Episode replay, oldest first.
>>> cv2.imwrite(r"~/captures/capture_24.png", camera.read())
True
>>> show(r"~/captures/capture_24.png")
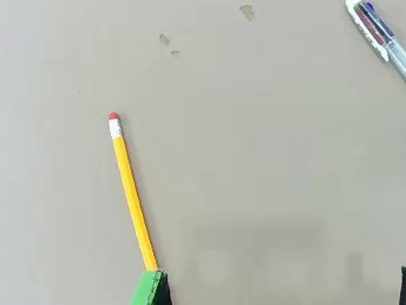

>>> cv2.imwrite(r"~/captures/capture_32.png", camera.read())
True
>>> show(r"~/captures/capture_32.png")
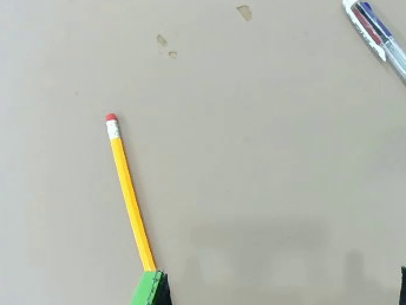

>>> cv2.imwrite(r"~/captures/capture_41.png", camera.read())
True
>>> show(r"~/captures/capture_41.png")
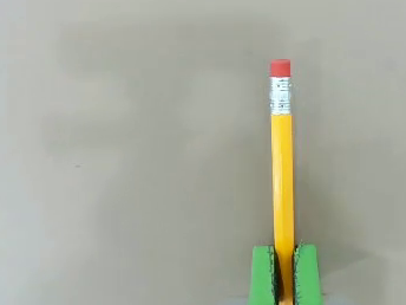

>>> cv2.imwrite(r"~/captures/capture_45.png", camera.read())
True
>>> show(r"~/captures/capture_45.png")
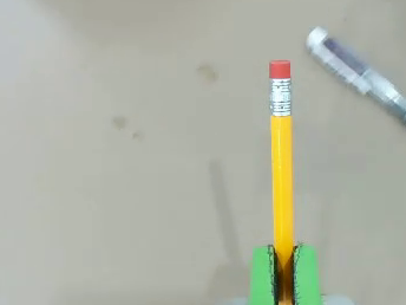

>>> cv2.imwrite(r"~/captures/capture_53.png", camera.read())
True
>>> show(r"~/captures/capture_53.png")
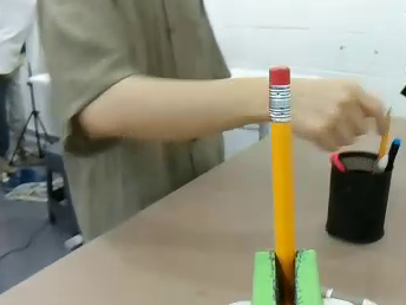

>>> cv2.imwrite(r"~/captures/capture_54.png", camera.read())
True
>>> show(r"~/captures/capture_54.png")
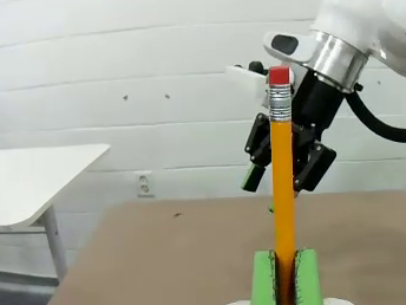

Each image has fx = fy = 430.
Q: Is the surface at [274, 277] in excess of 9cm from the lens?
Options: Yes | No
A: Yes
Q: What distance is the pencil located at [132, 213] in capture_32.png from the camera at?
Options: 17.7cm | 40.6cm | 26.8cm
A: 26.8cm
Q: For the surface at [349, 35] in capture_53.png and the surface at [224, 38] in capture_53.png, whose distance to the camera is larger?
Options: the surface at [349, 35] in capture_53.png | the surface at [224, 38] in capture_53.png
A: the surface at [224, 38] in capture_53.png
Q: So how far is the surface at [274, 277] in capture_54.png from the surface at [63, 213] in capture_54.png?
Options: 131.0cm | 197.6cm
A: 197.6cm
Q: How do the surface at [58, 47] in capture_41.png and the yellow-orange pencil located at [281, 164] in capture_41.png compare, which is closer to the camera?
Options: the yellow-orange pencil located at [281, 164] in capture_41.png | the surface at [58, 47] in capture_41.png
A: the yellow-orange pencil located at [281, 164] in capture_41.png
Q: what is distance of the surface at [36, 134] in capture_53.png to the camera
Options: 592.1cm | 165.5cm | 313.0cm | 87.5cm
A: 313.0cm
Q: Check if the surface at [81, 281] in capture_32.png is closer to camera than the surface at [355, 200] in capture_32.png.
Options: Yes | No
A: No
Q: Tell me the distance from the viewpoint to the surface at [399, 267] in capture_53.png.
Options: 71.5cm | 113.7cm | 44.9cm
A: 44.9cm
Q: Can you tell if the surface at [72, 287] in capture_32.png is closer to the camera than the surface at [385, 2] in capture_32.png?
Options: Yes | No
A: No
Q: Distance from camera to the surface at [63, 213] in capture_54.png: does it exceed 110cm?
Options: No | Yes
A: Yes
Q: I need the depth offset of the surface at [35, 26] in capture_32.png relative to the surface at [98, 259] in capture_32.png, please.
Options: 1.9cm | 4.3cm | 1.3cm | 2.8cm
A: 4.3cm
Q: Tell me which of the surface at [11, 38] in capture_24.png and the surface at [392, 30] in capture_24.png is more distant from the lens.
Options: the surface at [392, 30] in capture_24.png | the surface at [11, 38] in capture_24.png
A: the surface at [11, 38] in capture_24.png
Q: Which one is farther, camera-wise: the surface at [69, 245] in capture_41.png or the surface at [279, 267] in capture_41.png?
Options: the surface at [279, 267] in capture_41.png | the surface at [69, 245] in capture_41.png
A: the surface at [69, 245] in capture_41.png
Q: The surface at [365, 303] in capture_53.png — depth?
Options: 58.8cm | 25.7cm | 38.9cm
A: 38.9cm
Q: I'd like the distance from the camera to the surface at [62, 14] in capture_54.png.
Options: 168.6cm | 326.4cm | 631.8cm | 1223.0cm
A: 168.6cm
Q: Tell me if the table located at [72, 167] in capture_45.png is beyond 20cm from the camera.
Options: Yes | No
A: Yes
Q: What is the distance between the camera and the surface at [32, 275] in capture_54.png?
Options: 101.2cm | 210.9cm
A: 210.9cm
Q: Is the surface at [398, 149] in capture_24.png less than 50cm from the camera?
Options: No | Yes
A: Yes
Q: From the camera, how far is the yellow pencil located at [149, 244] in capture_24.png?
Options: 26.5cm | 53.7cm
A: 26.5cm
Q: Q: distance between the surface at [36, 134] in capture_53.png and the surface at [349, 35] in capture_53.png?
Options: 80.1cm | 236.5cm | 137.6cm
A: 236.5cm
